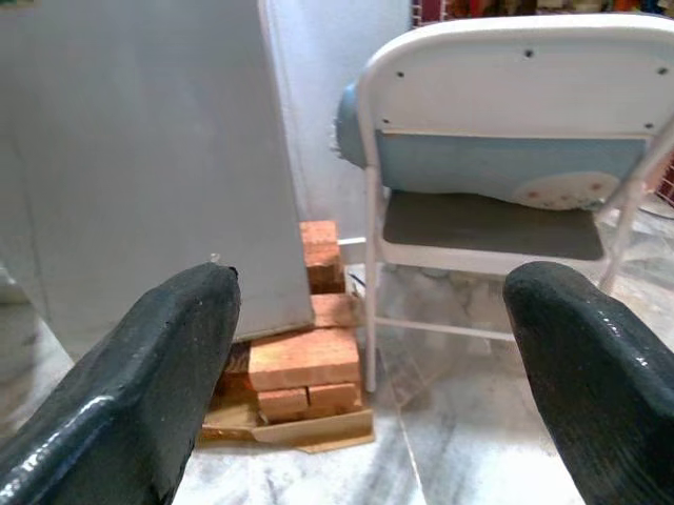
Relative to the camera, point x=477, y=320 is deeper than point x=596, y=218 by 34.3cm.
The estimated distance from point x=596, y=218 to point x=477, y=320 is 42.0cm.
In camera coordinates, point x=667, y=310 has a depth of 105.0cm.
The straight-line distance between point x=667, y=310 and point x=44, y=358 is 155.6cm.
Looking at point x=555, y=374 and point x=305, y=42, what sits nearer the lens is point x=555, y=374.
